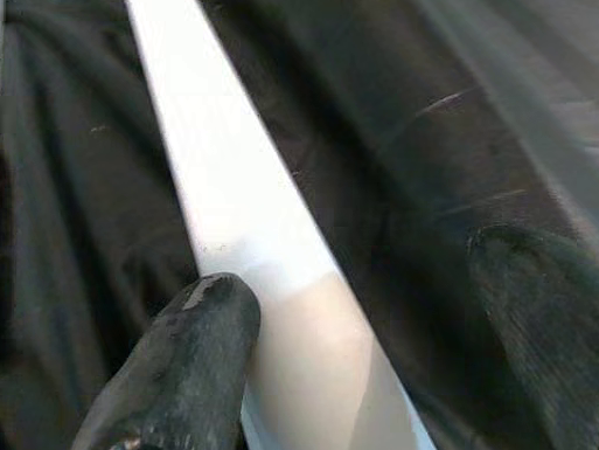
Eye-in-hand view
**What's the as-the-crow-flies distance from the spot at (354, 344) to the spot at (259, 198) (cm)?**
4.6 cm

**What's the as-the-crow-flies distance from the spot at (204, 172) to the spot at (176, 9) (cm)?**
8.1 cm

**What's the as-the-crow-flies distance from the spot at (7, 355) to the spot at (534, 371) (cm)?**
13.7 cm

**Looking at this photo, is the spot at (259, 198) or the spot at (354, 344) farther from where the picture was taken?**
The spot at (259, 198)

